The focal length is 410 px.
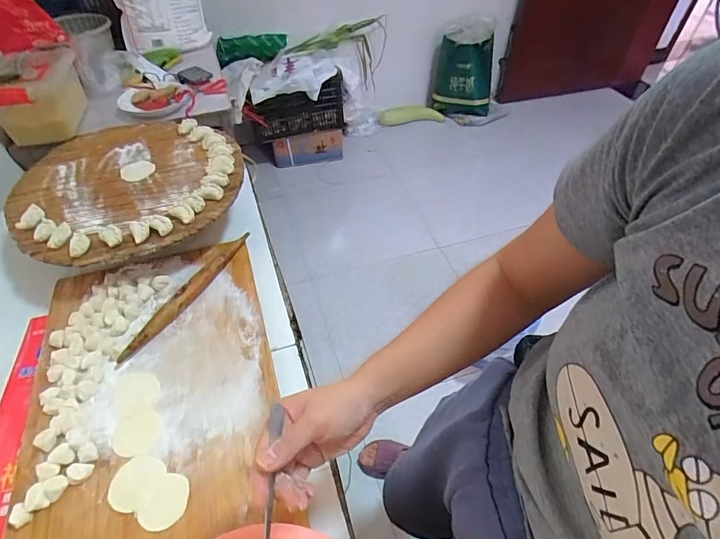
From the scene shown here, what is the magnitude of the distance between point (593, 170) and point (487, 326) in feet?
0.588

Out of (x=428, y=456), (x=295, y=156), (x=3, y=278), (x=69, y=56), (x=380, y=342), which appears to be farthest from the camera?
(x=295, y=156)

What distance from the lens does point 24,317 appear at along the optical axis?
30.22 inches

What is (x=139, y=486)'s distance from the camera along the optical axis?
1.771ft

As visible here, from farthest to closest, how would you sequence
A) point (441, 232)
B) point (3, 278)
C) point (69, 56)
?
point (441, 232), point (69, 56), point (3, 278)

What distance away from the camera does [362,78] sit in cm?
212.5

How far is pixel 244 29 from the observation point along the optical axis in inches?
83.35

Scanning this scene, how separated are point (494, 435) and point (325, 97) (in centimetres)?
196.0

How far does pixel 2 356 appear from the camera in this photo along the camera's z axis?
2.342 ft

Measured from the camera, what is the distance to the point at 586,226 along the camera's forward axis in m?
0.300

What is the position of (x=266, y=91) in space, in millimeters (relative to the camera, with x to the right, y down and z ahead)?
(-463, -881, 1995)

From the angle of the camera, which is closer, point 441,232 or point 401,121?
point 441,232

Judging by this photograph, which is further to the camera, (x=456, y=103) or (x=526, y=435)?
(x=456, y=103)

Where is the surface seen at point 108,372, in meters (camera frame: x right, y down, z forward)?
(-0.415, 0.170, 0.659)

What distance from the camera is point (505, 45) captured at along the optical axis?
6.797ft

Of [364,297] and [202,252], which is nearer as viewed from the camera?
[202,252]

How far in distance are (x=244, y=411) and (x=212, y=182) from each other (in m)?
0.449

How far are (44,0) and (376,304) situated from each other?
215.7 centimetres

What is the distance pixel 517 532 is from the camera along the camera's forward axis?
1.172ft

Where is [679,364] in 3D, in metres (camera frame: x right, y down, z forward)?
(0.163, 0.048, 0.213)

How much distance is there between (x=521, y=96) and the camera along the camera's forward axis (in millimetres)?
2414

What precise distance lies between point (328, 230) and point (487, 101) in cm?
124.7

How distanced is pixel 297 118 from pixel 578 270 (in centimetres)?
200.4
